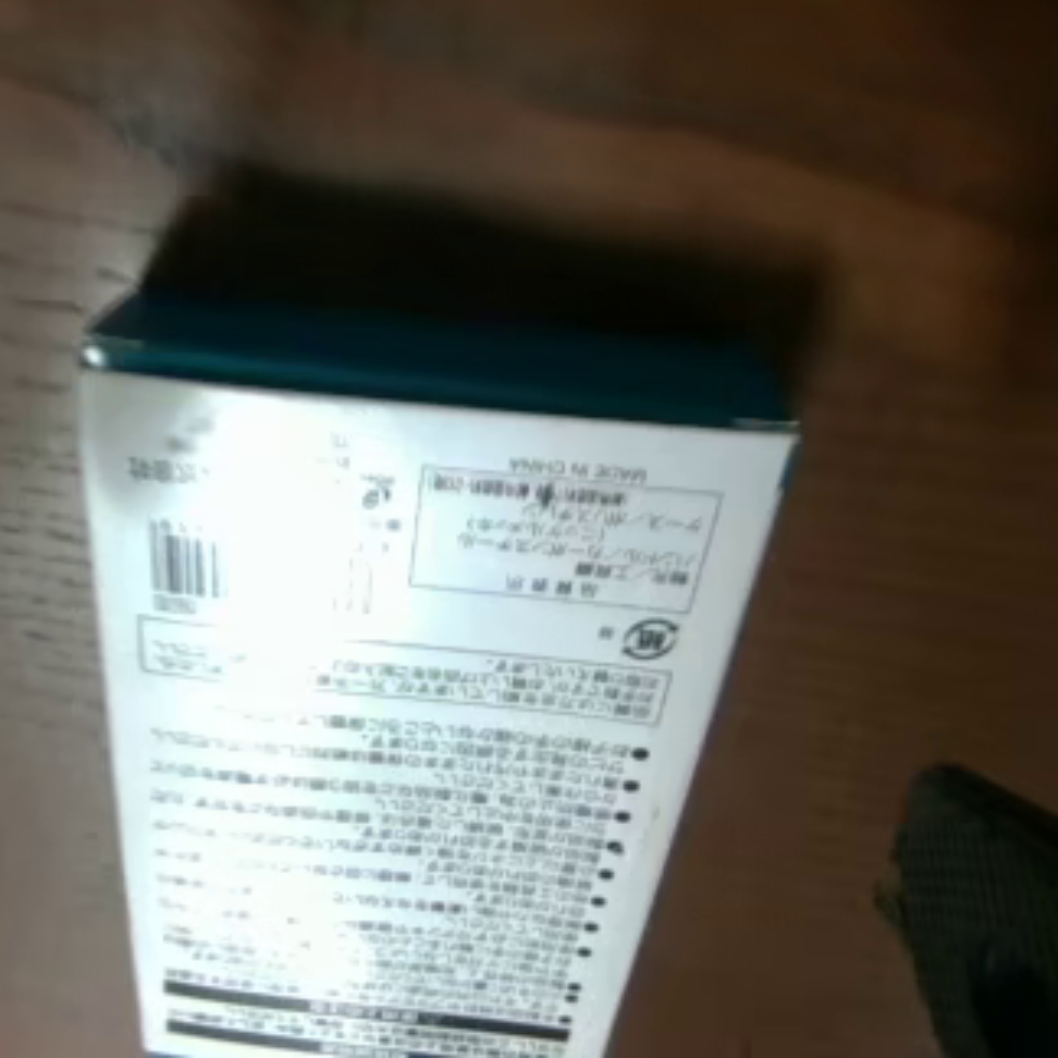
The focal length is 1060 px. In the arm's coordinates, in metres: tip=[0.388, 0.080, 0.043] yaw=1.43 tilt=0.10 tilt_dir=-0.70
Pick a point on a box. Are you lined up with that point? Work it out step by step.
Box: at (432, 514)
Spot straight below the gripper: (391, 623)
Gap right in the image ≈ 0.004 m
Gap up in the image ≈ 0.016 m
Image right, in the arm's axes = (cos(yaw), sin(yaw)) = (cos(1.43), sin(1.43)) = (0.140, 0.990)
Image up, in the arm's axes = (-sin(yaw), cos(yaw)) = (-0.990, 0.140)
Move = gap right × image right + gap up × image up = 0.004 × (0.140, 0.990) + 0.016 × (-0.990, 0.140) = (-0.015, 0.006) m
New position = tip + move = (0.388, 0.080) + (-0.015, 0.006) = (0.373, 0.086) m
Length of the move = √((-0.015)² + 0.006²) = 0.016 m
Lined up (within 0.02 m)? 0.016 < 0.02, so yes
